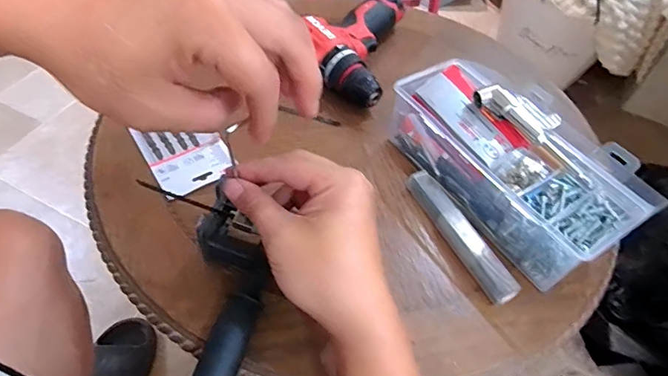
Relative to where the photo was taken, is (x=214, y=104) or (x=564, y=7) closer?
(x=214, y=104)

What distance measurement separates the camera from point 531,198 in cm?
39.6

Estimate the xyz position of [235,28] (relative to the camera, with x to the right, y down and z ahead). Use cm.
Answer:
(-4.5, -7.3, 20.4)

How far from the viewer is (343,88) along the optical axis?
519 mm

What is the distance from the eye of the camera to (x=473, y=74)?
18.81 inches

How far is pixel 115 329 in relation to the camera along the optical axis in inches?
34.61

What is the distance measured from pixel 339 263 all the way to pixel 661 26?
129.8cm

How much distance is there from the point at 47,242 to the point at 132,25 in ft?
1.287

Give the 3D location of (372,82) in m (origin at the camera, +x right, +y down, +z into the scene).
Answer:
(0.043, -0.119, 0.509)

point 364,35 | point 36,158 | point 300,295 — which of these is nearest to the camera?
point 300,295

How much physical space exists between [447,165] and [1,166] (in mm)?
1205

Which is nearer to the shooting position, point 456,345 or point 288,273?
point 288,273

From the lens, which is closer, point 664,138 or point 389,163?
point 389,163

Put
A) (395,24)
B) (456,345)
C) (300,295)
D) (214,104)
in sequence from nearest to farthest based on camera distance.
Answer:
(214,104), (300,295), (456,345), (395,24)

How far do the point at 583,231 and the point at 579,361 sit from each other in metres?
0.522

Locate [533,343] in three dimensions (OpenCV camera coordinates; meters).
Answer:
(0.167, 0.131, 0.374)

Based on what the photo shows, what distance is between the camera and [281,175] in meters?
0.291

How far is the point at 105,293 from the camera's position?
0.950m

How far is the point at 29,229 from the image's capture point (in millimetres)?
470

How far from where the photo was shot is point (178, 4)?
0.630ft

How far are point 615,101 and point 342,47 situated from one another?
130.0cm

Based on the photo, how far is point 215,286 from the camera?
37.7cm
